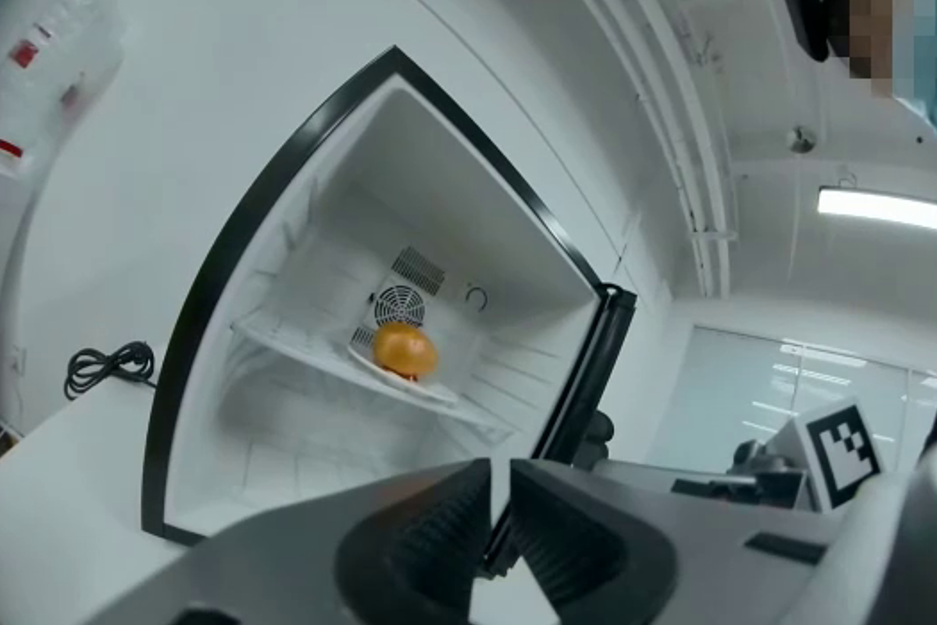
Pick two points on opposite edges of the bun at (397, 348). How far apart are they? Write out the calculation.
Physical size ≈ 8.0 cm
Edge pixels: (373, 340), (435, 361)
Size in the image = √((435 − 373)² + (361 − 340)²) = 65 px
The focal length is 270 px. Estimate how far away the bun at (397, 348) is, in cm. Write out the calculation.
Distance = focal length × physical size / size in the image = 270 × 8.0 / 65 = 33.2 cm
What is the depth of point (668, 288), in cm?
250.4
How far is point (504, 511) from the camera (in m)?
0.338
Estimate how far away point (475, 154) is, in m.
0.227
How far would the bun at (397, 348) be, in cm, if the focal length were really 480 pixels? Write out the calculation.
Distance = focal length × physical size / size in the image = 480 × 8.0 / 65 = 59.1 cm
